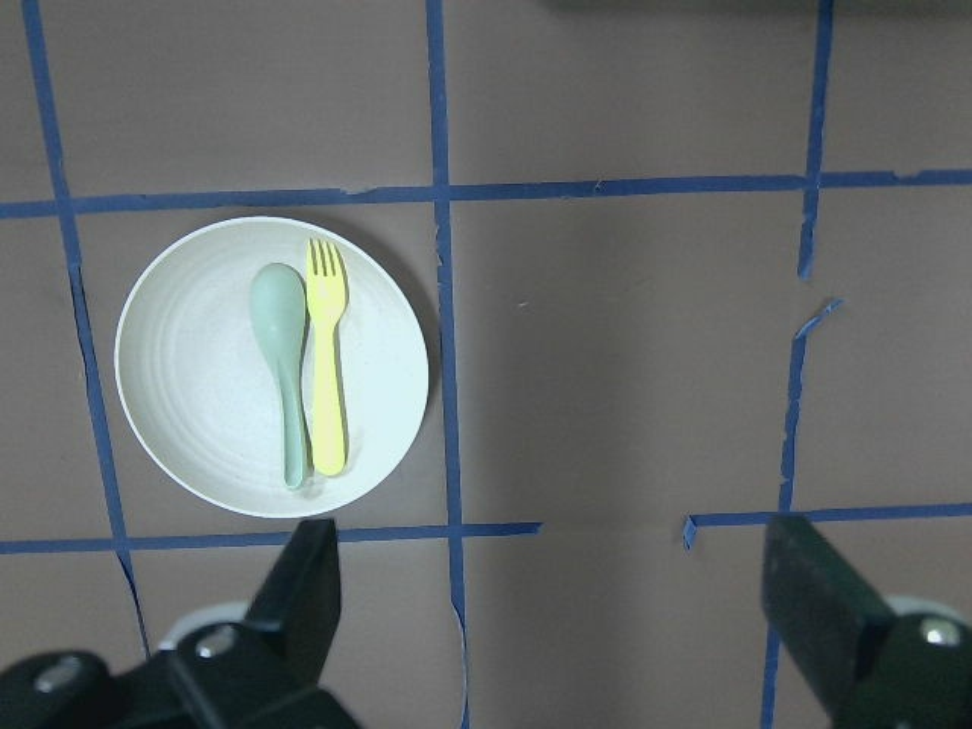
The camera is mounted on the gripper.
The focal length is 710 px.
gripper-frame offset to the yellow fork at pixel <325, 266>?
Left 12.7 centimeters, up 3.8 centimeters, forward 29.8 centimeters
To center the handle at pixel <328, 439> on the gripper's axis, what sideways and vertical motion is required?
Left 13.2 centimeters, down 7.8 centimeters
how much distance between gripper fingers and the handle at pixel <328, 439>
34.0 centimeters
